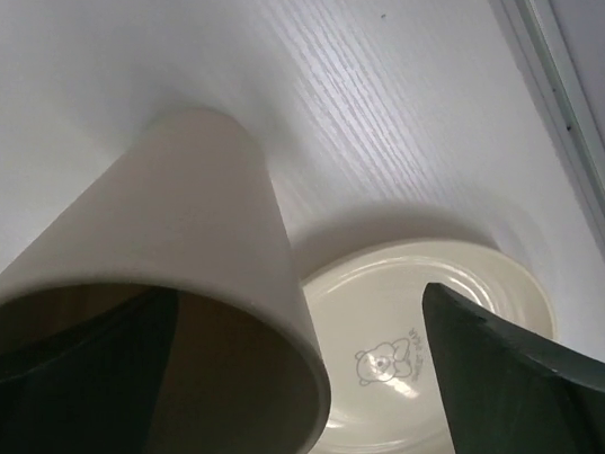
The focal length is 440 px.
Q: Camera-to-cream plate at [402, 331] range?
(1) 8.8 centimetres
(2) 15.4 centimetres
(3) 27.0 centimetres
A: (3) 27.0 centimetres
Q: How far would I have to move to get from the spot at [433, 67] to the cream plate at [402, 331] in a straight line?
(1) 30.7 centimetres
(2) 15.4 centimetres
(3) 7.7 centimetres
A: (2) 15.4 centimetres
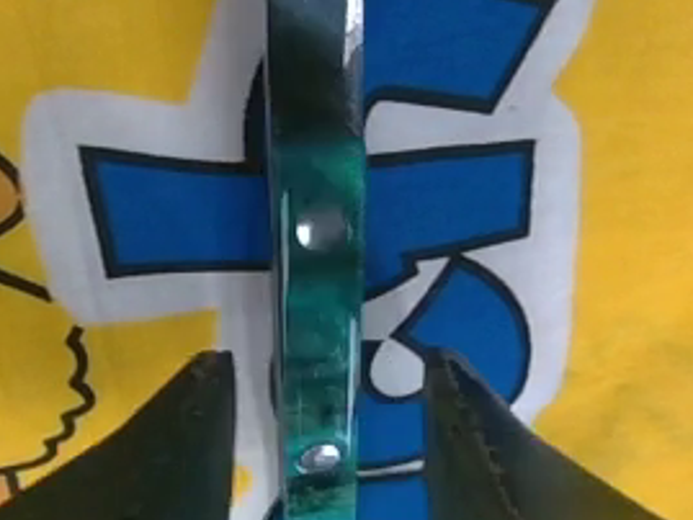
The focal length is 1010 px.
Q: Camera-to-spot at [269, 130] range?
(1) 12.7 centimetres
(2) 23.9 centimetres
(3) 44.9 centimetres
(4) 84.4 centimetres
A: (1) 12.7 centimetres
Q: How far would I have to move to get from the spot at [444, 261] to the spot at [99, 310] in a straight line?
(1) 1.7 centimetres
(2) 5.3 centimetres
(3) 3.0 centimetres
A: (2) 5.3 centimetres
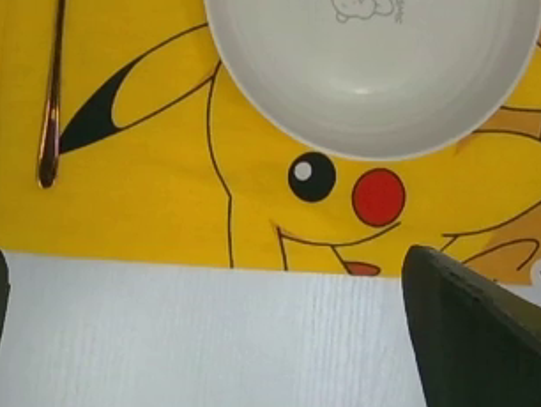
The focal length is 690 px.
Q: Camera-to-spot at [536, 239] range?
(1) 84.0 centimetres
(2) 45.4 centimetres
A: (2) 45.4 centimetres
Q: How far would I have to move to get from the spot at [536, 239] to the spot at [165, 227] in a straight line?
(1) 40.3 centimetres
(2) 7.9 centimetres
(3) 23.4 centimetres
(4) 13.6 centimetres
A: (3) 23.4 centimetres
